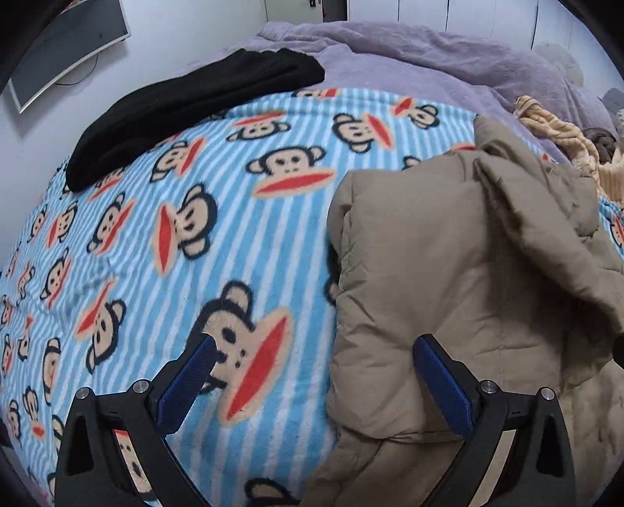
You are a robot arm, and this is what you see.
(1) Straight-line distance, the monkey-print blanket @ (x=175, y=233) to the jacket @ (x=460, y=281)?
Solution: 208 millimetres.
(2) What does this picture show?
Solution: A gripper is held over a bed with cartoon-print bedding, a puffy tan garment, a folded black cloth and a rumpled purple cover.
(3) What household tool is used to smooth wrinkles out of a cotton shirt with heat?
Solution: A clothes iron
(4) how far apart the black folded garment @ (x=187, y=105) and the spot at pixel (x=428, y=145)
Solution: 333 millimetres.
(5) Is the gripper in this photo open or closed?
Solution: The gripper is open.
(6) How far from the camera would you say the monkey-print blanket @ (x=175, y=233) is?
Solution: 175 millimetres.
